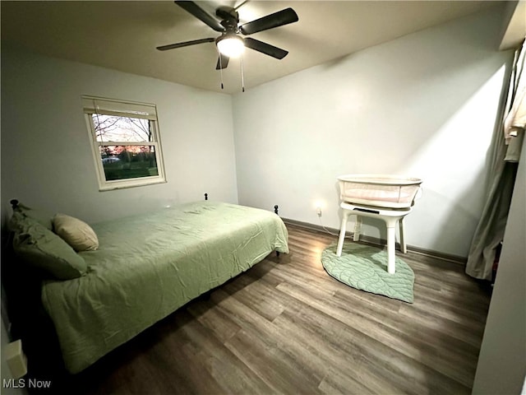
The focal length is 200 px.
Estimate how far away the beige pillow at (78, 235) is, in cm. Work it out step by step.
Opposite edges: (56, 214), (96, 249)
Physical span ≈ 41.7 cm
Span in pixels = √((96 - 56)² + (249 - 214)²) = 53 px
Depth = focal length × physical span / span in pixels = 200 × 41.7 / 53 = 157.4 cm
